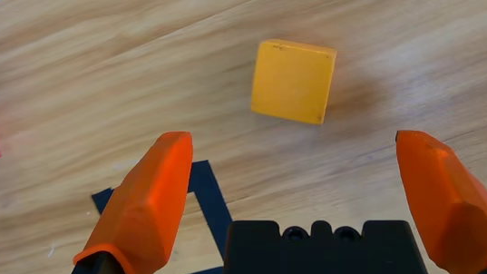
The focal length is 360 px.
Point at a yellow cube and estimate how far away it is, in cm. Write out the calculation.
Location: (293, 74)
Opposite edges: (284, 118), (298, 43)
Size in the image = √((298 - 284)² + (118 - 43)²) = 76 px
Physical size ≈ 4.0 cm
Depth = focal length × physical size / size in the image = 360 × 4.0 / 76 = 18.9 cm
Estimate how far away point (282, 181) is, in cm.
24.3
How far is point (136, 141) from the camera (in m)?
0.254
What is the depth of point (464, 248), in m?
0.105
